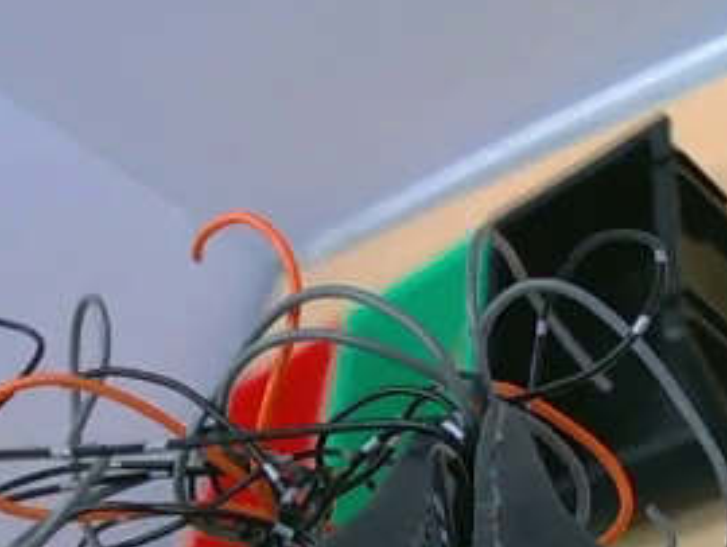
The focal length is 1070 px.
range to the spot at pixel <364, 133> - 811 mm
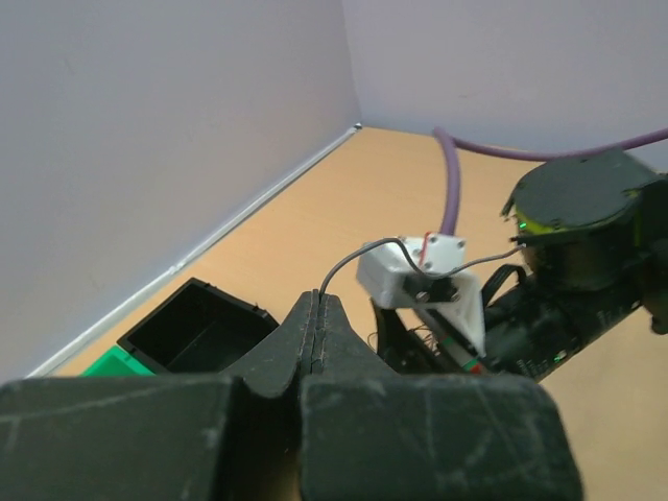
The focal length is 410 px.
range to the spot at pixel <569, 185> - 212 mm
